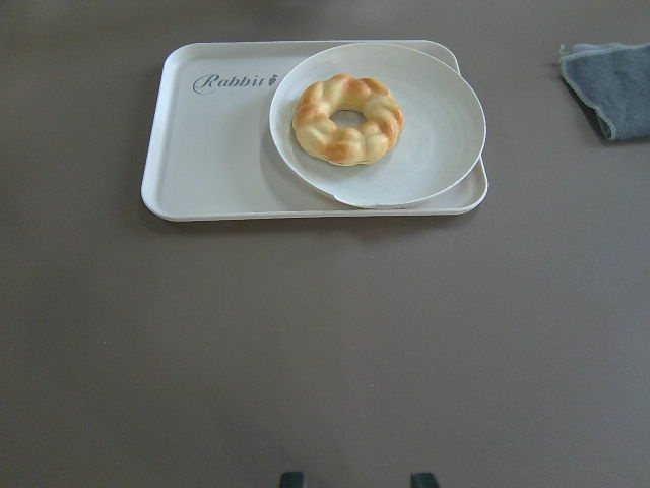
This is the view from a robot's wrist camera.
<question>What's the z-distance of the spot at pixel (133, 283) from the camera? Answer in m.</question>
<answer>0.383m.</answer>
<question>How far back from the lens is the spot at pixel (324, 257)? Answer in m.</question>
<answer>0.396m.</answer>
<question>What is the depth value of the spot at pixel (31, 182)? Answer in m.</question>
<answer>0.428m.</answer>
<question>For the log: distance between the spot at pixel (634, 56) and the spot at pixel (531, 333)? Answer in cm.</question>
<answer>35.2cm.</answer>
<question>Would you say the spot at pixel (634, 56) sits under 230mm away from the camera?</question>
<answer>No.</answer>
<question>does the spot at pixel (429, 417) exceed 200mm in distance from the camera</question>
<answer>Yes.</answer>
